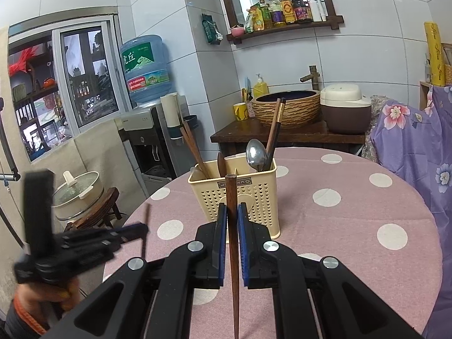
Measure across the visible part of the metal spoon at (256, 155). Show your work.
Physical span ≈ 3.6 cm
Edge pixels: (245, 155), (266, 155)
Span in pixels = 266 - 245 = 21 px
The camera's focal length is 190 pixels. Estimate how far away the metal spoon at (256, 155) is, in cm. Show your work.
Depth = focal length × physical span / span in pixels = 190 × 3.6 / 21 = 32.6 cm
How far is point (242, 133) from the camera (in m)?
0.994
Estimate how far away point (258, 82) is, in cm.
119.9
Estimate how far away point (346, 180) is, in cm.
45.0
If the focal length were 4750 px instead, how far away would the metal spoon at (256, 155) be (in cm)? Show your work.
Depth = focal length × physical span / span in pixels = 4750 × 3.6 / 21 = 814.3 cm
